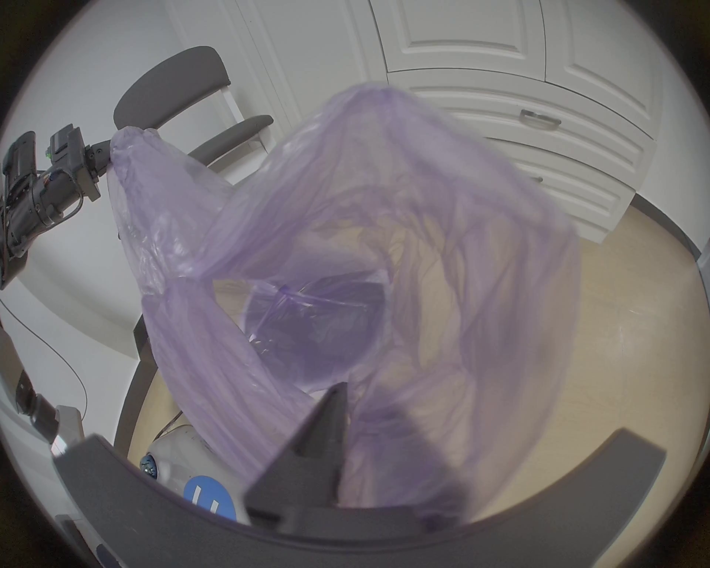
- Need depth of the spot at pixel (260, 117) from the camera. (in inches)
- approximately 10.5 in
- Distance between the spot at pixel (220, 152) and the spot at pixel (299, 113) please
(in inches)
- approximately 18.4 in
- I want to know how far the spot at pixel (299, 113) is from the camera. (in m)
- approximately 0.528 m
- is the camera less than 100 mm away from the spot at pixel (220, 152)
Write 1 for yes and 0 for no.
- 0
